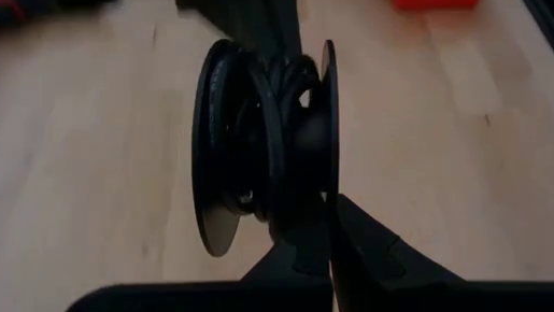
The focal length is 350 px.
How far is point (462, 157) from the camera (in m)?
0.295
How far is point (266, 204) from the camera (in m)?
0.101
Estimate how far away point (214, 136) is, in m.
0.094
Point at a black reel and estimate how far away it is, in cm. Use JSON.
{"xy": [266, 114], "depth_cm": 9.8}
